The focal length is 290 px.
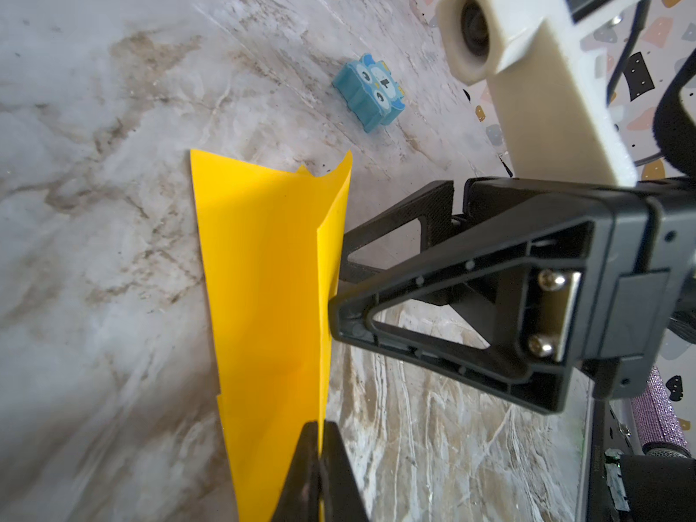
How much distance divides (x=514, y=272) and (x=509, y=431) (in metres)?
0.189

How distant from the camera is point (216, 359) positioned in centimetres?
10.9

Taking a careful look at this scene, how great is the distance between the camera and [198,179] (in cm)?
13.0

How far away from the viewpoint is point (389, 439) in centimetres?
15.1

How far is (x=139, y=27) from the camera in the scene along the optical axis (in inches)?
5.58

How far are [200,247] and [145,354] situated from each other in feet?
0.147

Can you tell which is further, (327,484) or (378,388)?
(378,388)

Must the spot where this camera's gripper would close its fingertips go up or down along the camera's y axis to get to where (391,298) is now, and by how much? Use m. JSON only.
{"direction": "up", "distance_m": 0.043}

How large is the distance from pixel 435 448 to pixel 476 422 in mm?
53

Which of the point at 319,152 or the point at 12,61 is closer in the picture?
the point at 12,61

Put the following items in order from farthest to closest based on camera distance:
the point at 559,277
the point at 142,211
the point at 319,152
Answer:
the point at 319,152
the point at 142,211
the point at 559,277

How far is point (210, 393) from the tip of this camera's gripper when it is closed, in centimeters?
4.5

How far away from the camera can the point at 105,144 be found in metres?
0.111

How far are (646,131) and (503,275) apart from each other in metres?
0.549

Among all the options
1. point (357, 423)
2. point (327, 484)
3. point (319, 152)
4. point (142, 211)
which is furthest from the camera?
point (319, 152)

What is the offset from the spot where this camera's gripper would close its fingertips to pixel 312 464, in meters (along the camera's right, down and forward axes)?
(0.000, -0.007, -0.019)

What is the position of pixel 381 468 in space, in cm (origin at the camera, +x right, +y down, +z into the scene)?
(1.6, 9.5, 14.1)

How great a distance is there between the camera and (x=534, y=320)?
102 mm

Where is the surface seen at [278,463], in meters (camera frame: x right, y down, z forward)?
(-0.026, 0.070, 0.103)

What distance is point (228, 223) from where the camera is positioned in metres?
0.131

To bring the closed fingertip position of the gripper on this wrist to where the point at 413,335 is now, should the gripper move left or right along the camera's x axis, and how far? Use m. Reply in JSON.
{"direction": "right", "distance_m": 0.032}

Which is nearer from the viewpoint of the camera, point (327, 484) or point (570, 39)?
point (327, 484)

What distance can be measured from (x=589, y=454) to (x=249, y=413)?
0.370 m

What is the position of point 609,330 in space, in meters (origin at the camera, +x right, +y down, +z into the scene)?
(0.078, 0.020, 0.095)

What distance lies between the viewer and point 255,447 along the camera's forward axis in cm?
10.3

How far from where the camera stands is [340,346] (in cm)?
15.2

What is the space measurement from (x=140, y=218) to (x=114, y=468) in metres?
0.080
